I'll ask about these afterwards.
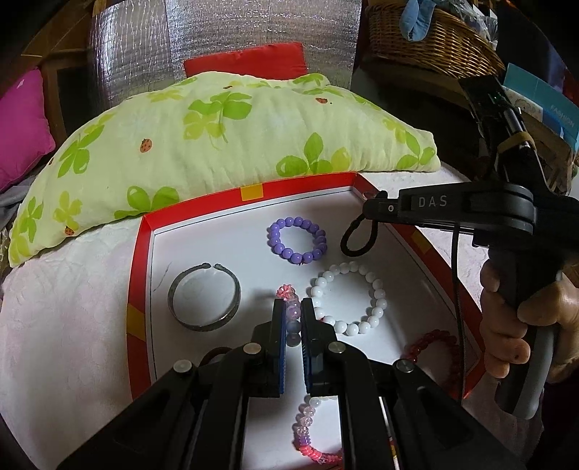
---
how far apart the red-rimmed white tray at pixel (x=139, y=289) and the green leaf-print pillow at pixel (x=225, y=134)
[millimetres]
208
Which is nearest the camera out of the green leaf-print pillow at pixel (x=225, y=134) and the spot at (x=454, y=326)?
spot at (x=454, y=326)
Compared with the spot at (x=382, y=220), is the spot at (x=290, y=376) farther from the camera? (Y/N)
N.
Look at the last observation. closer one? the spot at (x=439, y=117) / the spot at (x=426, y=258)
spot at (x=426, y=258)
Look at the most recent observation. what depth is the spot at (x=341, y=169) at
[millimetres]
313
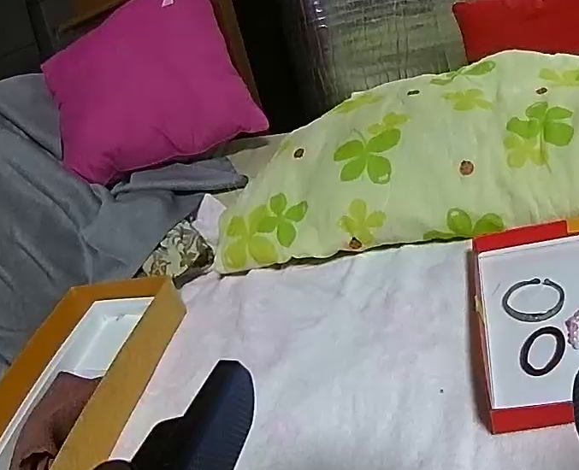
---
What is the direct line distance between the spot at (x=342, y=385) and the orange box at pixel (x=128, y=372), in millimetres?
258
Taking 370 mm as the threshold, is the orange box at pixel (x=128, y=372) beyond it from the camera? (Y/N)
Y.
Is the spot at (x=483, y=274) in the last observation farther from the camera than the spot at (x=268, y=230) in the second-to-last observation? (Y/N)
Y.
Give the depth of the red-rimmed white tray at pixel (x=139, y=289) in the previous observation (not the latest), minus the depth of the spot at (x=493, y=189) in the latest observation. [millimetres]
-452
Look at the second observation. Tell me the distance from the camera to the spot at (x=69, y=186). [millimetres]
855
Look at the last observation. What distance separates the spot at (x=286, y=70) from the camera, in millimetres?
1260
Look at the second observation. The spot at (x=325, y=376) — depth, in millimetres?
516
